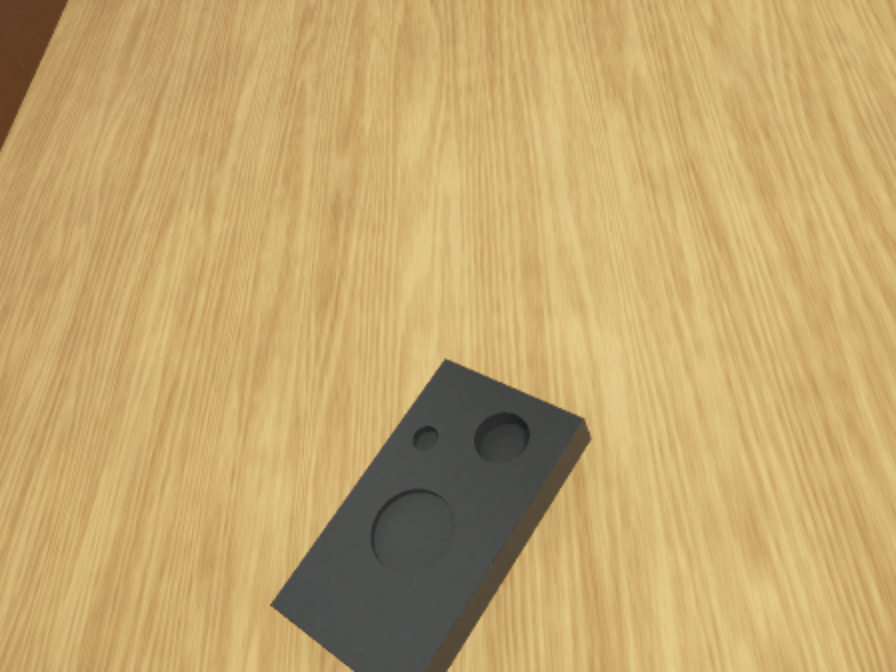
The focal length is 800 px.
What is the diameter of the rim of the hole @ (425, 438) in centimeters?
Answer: 1 cm
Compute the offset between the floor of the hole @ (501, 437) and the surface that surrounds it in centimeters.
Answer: 1 cm
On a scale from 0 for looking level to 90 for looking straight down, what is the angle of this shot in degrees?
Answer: 51 degrees
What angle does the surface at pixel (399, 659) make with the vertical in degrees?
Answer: 90 degrees
